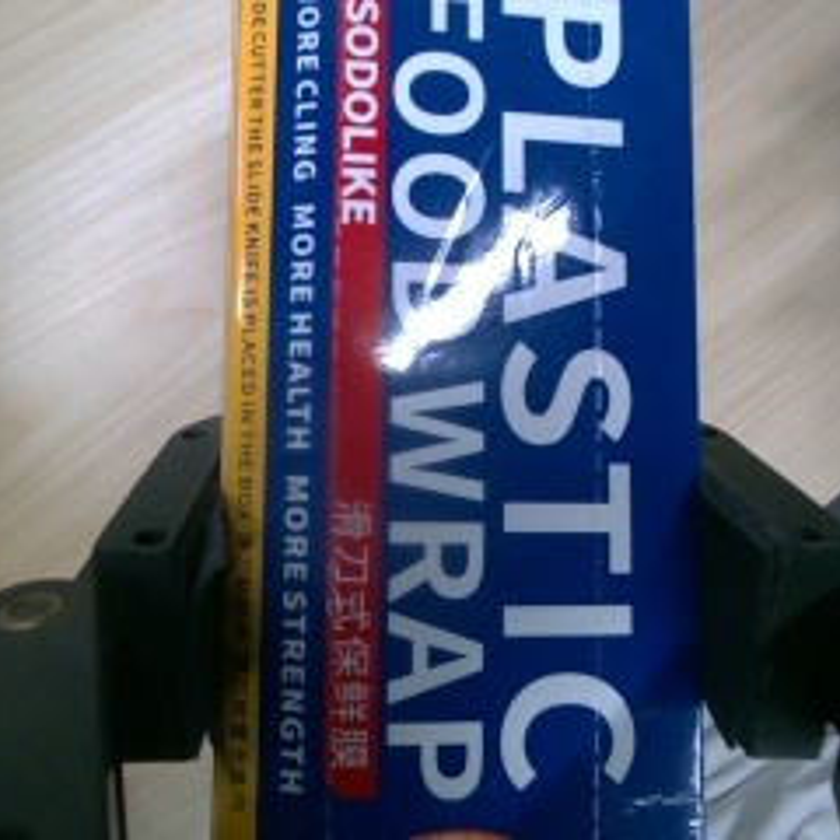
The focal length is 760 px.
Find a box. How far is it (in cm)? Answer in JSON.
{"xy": [463, 411], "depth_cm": 8.5}
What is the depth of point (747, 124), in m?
0.343
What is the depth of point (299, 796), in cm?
8.0
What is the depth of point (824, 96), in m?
0.351
